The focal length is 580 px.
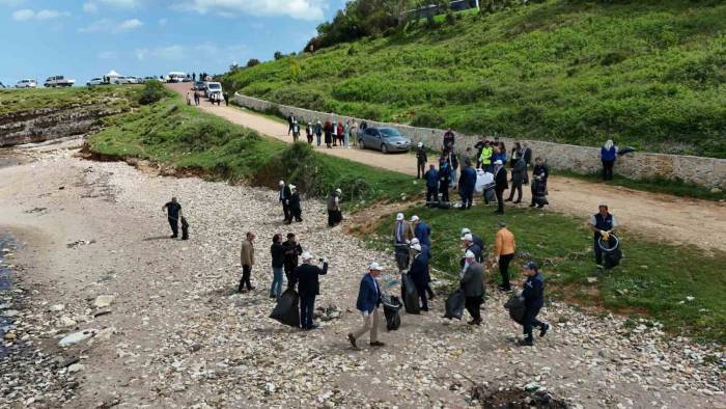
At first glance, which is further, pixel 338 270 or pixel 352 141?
pixel 352 141

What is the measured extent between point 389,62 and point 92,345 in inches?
2052

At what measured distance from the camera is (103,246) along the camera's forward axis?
25.4 metres

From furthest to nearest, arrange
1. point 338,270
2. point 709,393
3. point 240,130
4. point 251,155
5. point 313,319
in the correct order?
1. point 240,130
2. point 251,155
3. point 338,270
4. point 313,319
5. point 709,393

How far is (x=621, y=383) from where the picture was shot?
446 inches

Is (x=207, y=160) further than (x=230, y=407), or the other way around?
(x=207, y=160)

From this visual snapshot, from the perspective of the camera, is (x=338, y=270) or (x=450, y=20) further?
(x=450, y=20)

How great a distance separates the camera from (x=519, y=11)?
66188mm

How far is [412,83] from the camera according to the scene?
50.0 metres

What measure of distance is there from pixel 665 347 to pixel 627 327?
1033 millimetres

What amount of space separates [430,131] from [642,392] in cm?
2564

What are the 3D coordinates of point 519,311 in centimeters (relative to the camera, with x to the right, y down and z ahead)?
(344, 236, 1274)

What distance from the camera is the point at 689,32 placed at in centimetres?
4159

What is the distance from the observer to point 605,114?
28.7 meters

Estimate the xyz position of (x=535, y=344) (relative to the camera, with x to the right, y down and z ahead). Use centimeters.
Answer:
(390, 315, 1306)

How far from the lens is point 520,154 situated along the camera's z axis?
1007 inches

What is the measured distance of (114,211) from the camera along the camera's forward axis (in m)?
32.3

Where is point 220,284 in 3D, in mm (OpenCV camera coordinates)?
(-4667, 2631, 18938)

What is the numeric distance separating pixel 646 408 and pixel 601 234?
5.91 m

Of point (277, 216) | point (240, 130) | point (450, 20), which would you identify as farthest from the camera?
point (450, 20)

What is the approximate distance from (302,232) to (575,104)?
56.7ft

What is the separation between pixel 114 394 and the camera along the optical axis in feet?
40.5

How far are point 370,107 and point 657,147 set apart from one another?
84.1 ft
